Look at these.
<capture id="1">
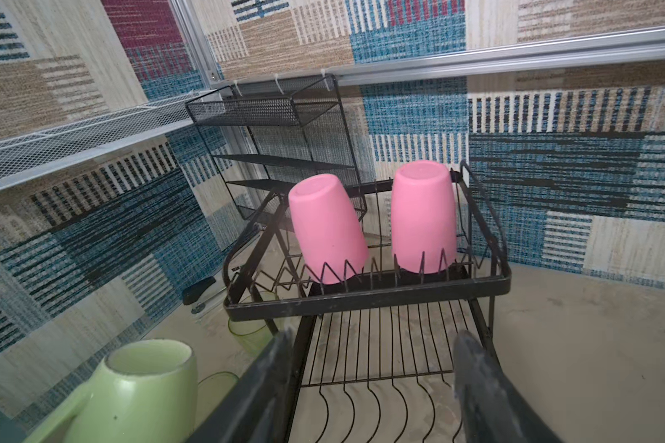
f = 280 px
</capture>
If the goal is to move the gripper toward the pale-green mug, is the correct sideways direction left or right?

left

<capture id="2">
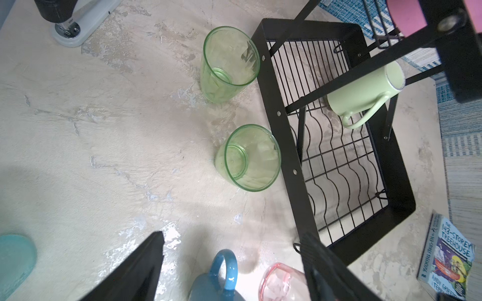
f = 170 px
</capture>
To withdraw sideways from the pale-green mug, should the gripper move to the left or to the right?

left

